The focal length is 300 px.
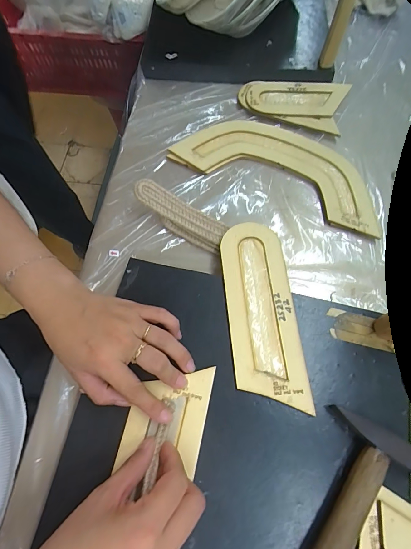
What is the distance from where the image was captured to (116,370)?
256 mm

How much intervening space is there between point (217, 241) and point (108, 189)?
17.1 cm

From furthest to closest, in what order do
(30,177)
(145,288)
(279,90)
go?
(30,177)
(279,90)
(145,288)

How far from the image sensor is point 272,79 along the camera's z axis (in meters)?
0.46

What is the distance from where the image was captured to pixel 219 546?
9.70 inches

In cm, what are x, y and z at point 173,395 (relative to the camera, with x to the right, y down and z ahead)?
(-3.0, 11.4, 28.4)

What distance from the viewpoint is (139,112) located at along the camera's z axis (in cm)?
45.1

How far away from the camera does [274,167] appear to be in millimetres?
415

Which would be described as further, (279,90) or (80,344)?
(279,90)

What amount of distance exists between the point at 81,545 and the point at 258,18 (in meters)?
0.65

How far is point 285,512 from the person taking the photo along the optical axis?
0.830 ft

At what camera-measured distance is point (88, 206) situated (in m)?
1.27

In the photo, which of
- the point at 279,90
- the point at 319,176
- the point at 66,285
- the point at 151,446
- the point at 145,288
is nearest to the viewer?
the point at 151,446

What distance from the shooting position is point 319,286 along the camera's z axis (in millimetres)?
348

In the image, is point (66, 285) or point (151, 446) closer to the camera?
point (151, 446)

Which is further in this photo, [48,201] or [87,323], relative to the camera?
[48,201]

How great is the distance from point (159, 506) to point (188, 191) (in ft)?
1.08

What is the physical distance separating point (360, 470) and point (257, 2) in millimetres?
595

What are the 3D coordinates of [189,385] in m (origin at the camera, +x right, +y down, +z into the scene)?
(-0.015, 0.106, 0.287)

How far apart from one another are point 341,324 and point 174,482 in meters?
0.21

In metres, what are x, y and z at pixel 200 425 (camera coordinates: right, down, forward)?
(-0.004, 0.138, 0.275)

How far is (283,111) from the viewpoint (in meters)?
0.44

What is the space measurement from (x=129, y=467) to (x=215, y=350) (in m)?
0.12
